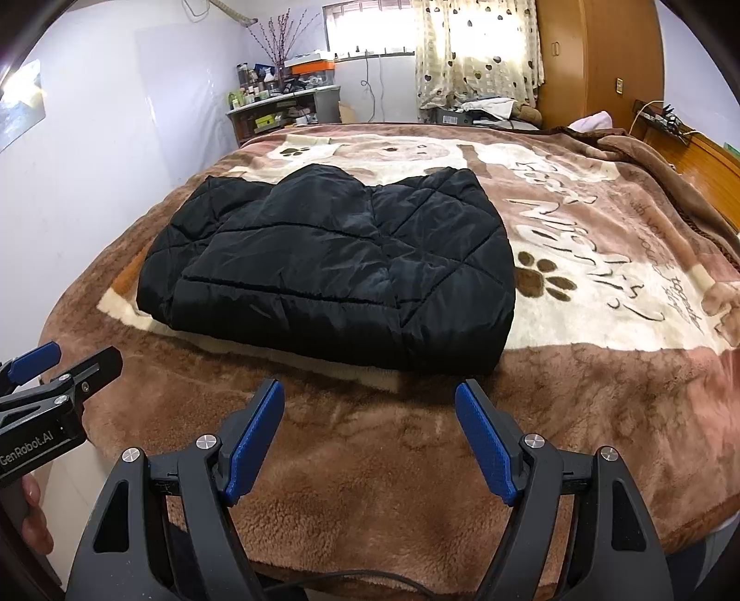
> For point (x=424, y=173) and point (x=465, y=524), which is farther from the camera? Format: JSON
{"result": "point (x=424, y=173)"}
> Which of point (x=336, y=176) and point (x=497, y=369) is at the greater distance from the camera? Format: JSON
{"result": "point (x=336, y=176)"}
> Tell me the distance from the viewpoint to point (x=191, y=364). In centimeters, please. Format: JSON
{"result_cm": 31.0}
